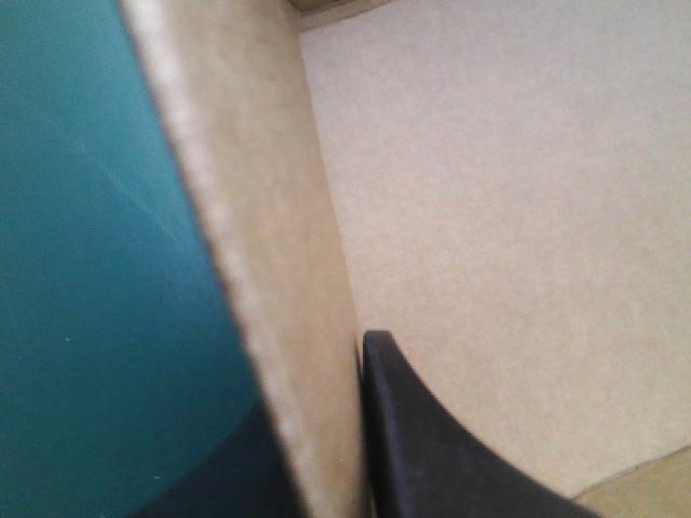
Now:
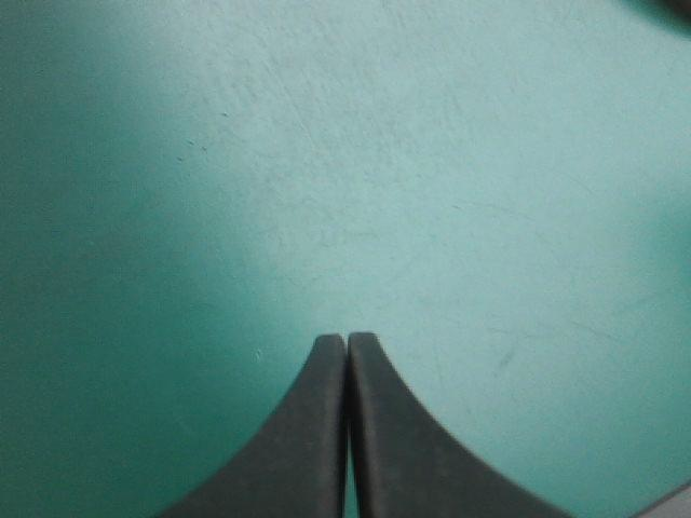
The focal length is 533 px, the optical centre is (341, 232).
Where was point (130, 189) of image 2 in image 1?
out of view
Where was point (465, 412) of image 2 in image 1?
out of view
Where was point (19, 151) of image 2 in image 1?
out of view
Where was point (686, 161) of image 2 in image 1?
out of view
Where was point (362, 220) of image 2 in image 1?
out of view
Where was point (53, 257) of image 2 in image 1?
out of view
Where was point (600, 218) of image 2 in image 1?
out of view
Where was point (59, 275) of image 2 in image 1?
out of view
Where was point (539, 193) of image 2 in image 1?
out of view
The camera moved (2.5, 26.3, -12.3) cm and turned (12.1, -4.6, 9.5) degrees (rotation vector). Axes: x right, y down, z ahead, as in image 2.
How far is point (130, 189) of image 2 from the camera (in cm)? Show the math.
Match in image 1: out of view, so can't triangulate
Depth by eye ≈ 33.8 cm
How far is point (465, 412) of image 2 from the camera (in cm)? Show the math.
Match in image 1: out of view, so can't triangulate
Depth by eye ≈ 29.8 cm
